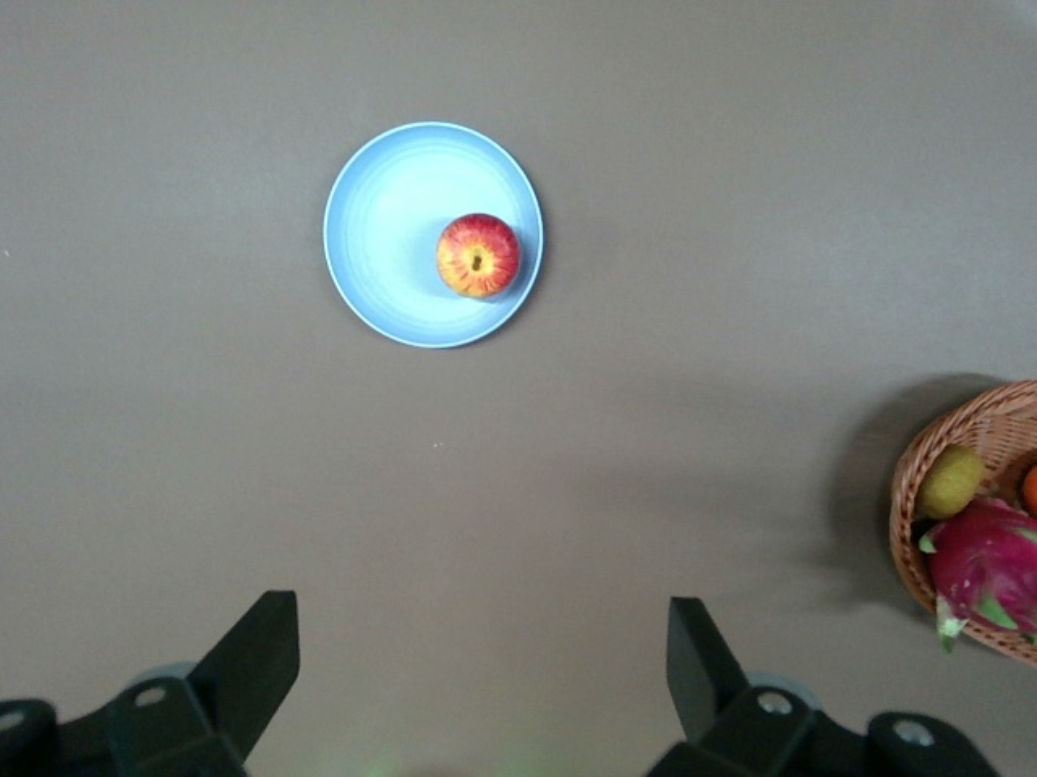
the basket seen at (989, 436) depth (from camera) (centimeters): 59.0
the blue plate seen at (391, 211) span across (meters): 0.201
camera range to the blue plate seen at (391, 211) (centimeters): 58.0
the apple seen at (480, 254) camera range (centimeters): 52.4
